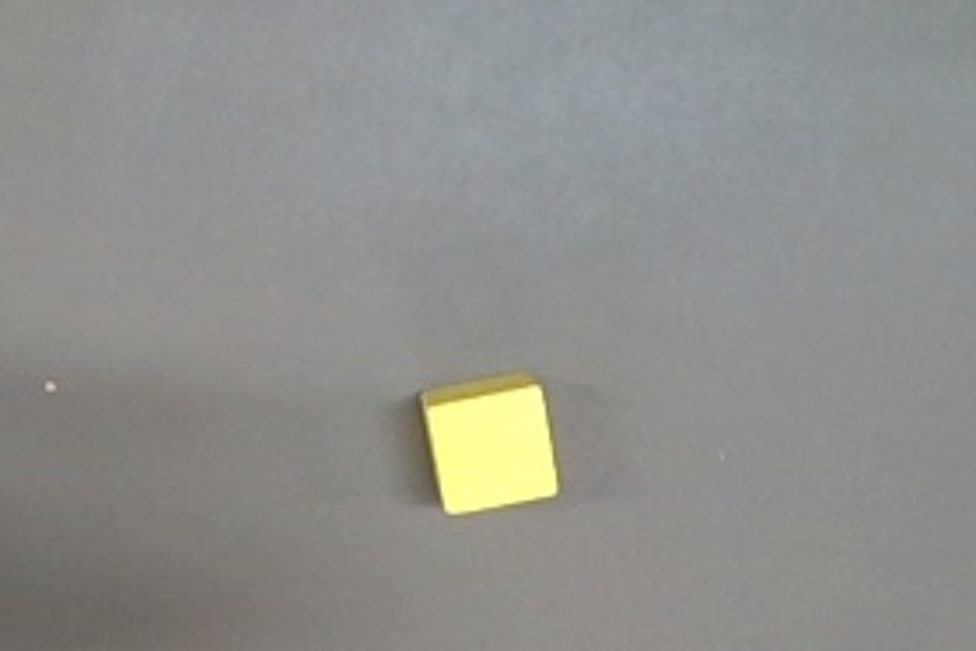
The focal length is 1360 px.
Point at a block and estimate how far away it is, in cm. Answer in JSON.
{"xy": [491, 446], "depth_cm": 57.7}
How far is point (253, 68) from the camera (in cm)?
58.9
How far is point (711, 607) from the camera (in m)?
0.645
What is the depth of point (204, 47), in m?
0.587
